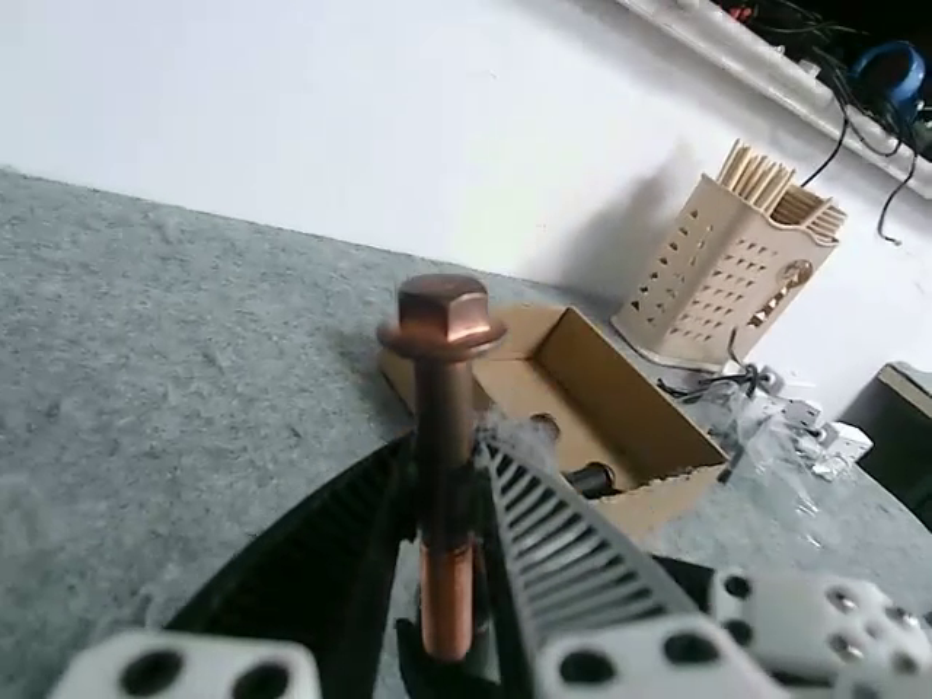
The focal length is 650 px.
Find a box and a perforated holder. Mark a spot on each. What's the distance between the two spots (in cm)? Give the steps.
Box: at (661, 490), depth ≈ 34.2 cm
Perforated holder: at (737, 254), depth ≈ 58.0 cm
Difference across the image ≈ 20.9 cm
Depth difference = 58.0 - 34.2 = 23.8 cm
Total distance = sqrt(difference across the image^2 + depth difference^2) = sqrt(20.9^2 + 23.8^2) = 31.7 cm
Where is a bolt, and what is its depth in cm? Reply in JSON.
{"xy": [441, 439], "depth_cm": 10.8}
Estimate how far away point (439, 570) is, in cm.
11.8
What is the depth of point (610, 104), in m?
0.55
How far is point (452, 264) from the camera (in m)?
0.57
